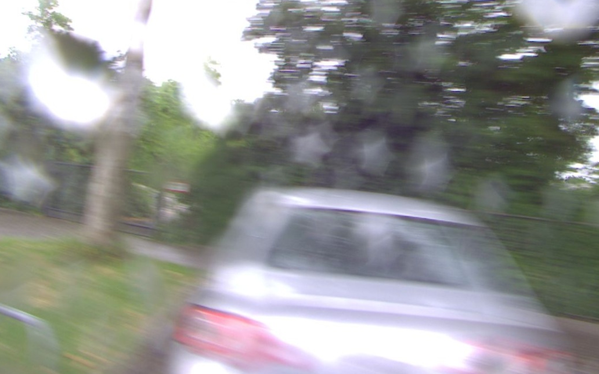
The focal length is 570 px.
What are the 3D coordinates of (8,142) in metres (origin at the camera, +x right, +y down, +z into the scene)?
(-7.76, -1.15, 15.99)

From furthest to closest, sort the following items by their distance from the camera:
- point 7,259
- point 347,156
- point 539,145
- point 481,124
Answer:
1. point 347,156
2. point 481,124
3. point 539,145
4. point 7,259

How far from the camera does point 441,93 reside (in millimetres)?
9552

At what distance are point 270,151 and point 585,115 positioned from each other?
18.2 ft

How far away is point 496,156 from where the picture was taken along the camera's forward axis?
8492 mm

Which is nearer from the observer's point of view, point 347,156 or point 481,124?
point 481,124

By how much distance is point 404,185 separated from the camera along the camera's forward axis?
920 centimetres

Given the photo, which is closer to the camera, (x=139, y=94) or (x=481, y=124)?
(x=139, y=94)

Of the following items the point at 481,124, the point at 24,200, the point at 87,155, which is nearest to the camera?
the point at 481,124

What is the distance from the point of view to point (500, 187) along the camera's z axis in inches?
383

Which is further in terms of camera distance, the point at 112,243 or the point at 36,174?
the point at 36,174

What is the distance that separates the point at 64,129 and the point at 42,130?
52cm

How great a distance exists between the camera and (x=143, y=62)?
760 centimetres

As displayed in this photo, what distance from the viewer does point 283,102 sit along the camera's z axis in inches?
410

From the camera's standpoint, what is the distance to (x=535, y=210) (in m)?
8.08

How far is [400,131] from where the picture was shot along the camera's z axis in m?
9.16

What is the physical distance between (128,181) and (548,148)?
6.48 meters

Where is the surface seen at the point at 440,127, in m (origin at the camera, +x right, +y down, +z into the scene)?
(2.10, -0.86, 8.44)

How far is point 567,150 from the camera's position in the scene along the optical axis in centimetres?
889

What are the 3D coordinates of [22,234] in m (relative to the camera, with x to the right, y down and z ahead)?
(-5.28, 0.89, 11.33)

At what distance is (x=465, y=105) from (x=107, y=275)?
549 centimetres

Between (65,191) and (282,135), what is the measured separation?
7623 millimetres

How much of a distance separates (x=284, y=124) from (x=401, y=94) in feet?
7.96
